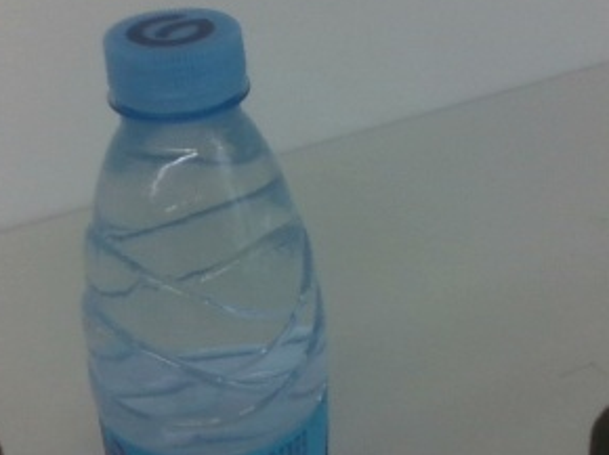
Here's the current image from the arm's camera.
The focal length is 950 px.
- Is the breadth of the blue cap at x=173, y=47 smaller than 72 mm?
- yes
